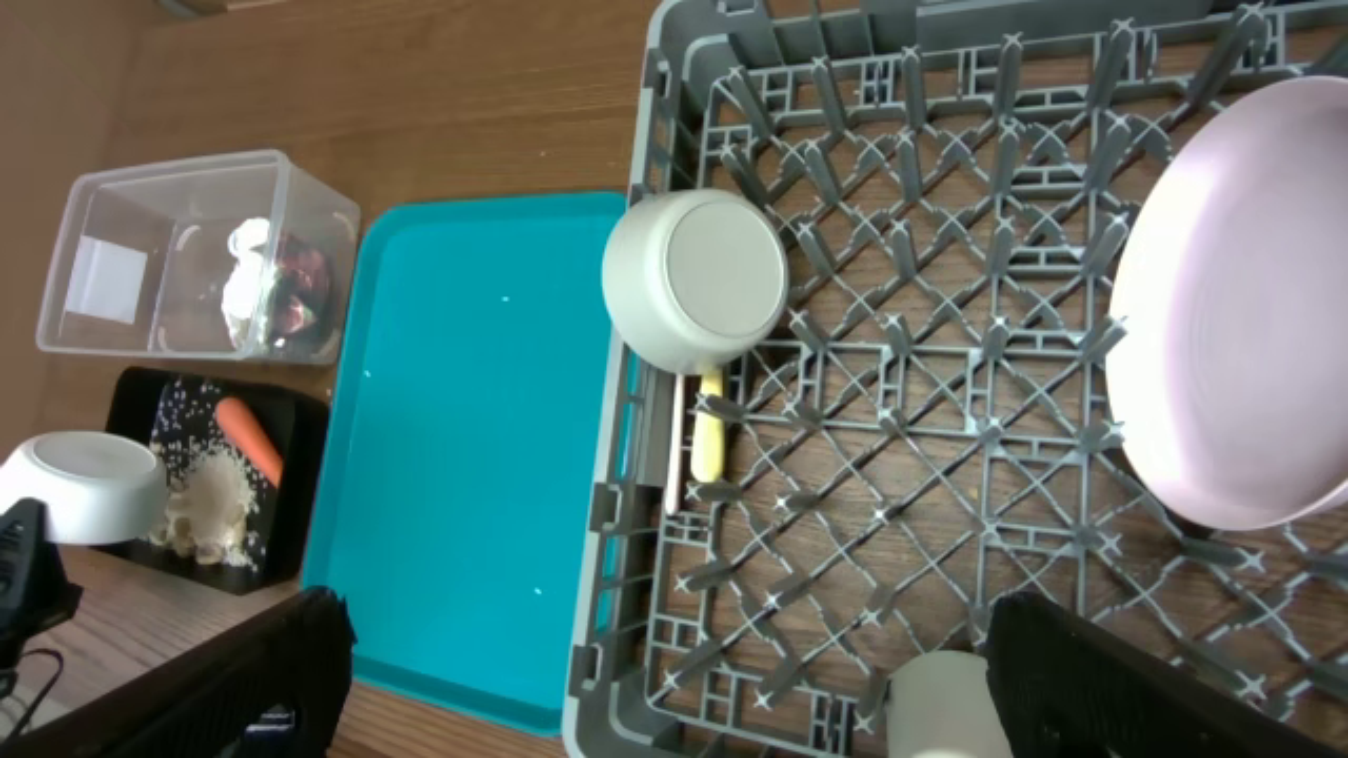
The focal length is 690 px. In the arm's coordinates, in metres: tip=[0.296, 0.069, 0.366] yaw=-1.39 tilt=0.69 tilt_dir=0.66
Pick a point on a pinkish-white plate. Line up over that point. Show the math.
Pinkish-white plate: pixel (1228, 361)
Going straight down, the gripper lands at: (877, 525)
Error right in the image ≈ 0.163 m
Error up in the image ≈ 0.078 m
Image right, in the arm's axes = (cos(yaw), sin(yaw)) = (cos(-1.39), sin(-1.39)) = (0.180, -0.984)
Image up, in the arm's axes = (-sin(yaw), cos(yaw)) = (0.984, 0.180)
Move = error right · image right + error up · image up = 0.163 · (0.180, -0.984) + 0.078 · (0.984, 0.180) = (0.106, -0.146) m
Target = tip + move = (0.296, 0.069) + (0.106, -0.146) = (0.402, -0.077) m
Length of the move = √(0.106² + (-0.146)²) = 0.180 m
Lined up before the move (within 0.02 m)? 0.180 ≥ 0.02, so no
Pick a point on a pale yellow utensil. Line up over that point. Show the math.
Pale yellow utensil: pixel (708, 428)
Going straight down, the gripper lands at: (877, 525)
Error right in the image ≈ -0.103 m
Error up in the image ≈ 0.060 m
Image right, in the arm's axes = (cos(yaw), sin(yaw)) = (cos(-1.39), sin(-1.39)) = (0.180, -0.984)
Image up, in the arm's axes = (-sin(yaw), cos(yaw)) = (0.984, 0.180)
Move = error right · image right + error up · image up = -0.103 · (0.180, -0.984) + 0.060 · (0.984, 0.180) = (0.040, 0.112) m
Target = tip + move = (0.296, 0.069) + (0.040, 0.112) = (0.336, 0.181) m
Length of the move = √(0.040² + 0.112²) = 0.119 m
Lined up before the move (within 0.02 m)? 0.119 ≥ 0.02, so no
